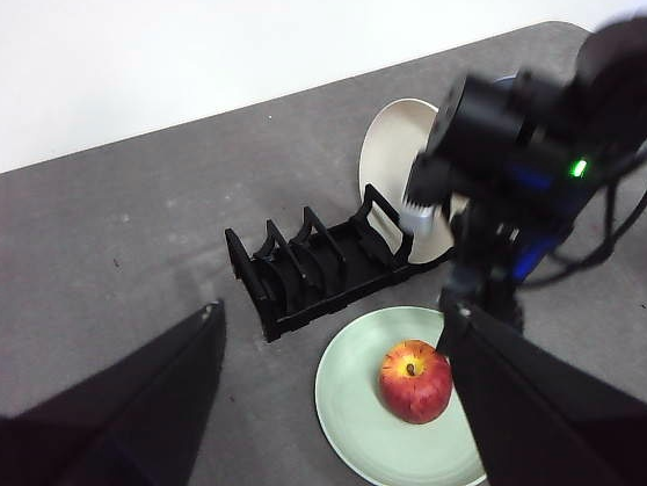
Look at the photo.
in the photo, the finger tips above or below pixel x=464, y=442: above
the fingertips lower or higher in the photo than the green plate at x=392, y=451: higher
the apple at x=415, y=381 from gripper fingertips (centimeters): 39.2
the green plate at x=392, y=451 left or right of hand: right
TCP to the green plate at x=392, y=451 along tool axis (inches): 10.9
